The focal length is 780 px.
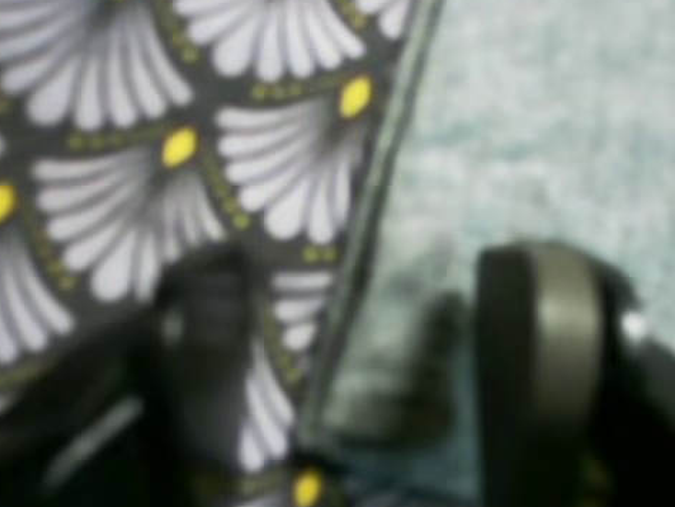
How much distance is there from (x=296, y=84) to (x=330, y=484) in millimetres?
62

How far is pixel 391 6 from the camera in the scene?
130 mm

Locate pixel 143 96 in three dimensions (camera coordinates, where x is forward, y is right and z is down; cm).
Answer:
(12.1, -2.9, -2.3)

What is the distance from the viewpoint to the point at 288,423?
0.377 feet

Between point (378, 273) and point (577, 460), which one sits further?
point (378, 273)

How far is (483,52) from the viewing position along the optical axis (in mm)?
130

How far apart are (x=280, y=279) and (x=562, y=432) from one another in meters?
0.051

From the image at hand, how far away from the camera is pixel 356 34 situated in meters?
0.128

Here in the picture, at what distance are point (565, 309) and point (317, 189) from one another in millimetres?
49

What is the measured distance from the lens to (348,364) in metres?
0.117

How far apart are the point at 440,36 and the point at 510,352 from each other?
61 millimetres

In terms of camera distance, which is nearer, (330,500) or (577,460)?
(577,460)

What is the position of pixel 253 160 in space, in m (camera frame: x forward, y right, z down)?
(0.122, -0.013, -0.014)

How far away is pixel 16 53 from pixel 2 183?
0.020 metres

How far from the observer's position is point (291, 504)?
11.3cm

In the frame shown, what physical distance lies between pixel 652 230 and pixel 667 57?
3.1cm

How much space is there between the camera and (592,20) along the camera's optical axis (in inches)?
5.29

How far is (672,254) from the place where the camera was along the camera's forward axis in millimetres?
128

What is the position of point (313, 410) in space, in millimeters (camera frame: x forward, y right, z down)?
(115, -4, 24)

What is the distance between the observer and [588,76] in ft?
0.434
